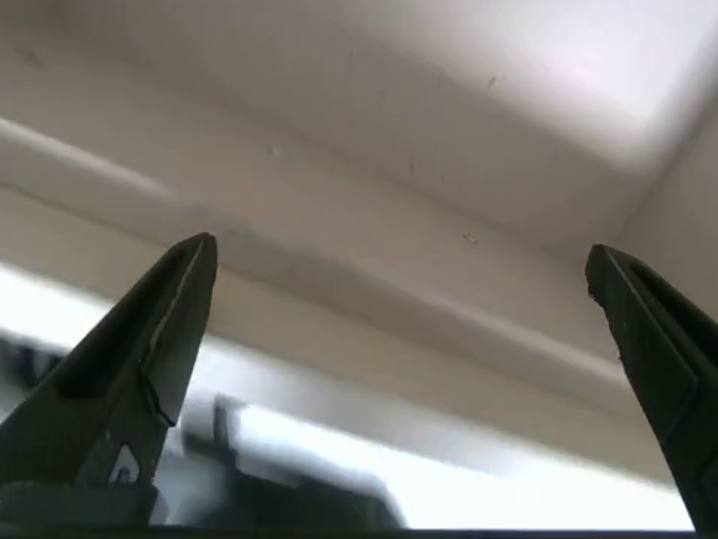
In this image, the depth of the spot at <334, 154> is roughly 0.266 metres.
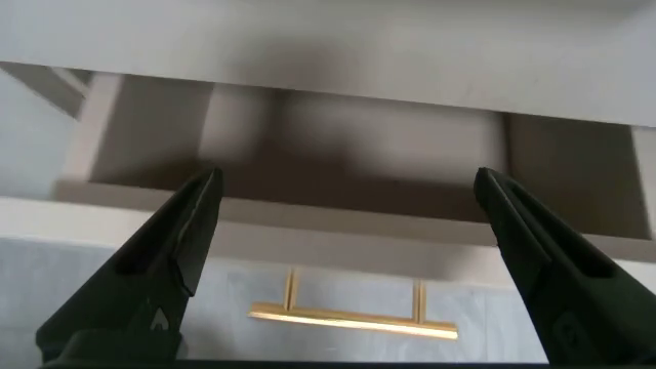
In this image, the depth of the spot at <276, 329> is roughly 0.598 metres.
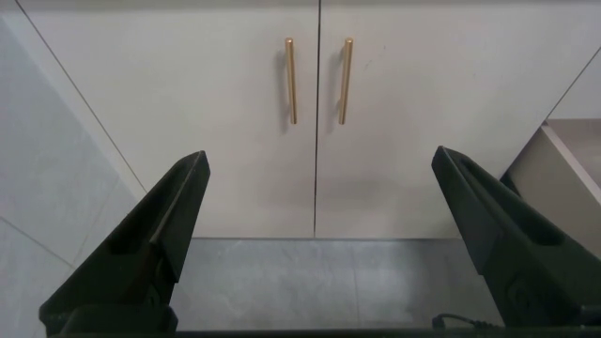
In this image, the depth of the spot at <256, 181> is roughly 0.638 metres.
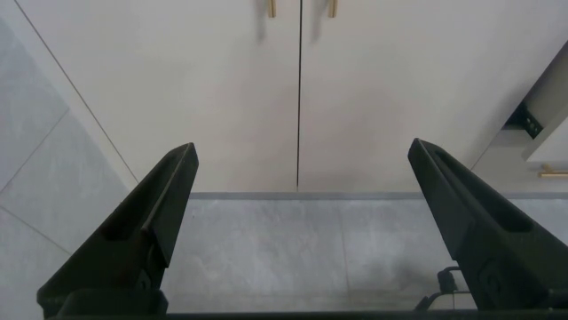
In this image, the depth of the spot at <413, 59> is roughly 0.439 metres.
